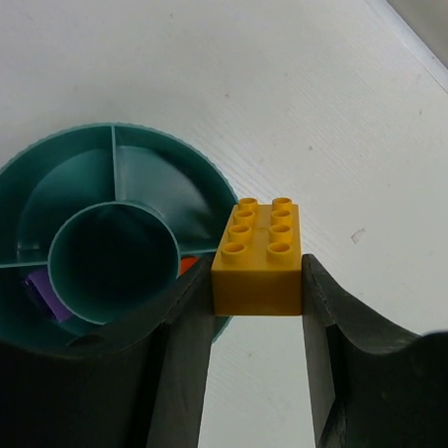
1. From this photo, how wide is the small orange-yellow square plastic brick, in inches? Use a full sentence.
Measured across, the small orange-yellow square plastic brick comes to 1.2 in.
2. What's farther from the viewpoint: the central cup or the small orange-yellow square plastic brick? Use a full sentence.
Checking the central cup against the small orange-yellow square plastic brick, the farther from the camera turns out to be the central cup.
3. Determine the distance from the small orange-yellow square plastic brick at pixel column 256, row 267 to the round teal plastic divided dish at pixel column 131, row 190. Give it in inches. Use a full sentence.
The small orange-yellow square plastic brick at pixel column 256, row 267 and the round teal plastic divided dish at pixel column 131, row 190 sit about 7.3 in from each other.
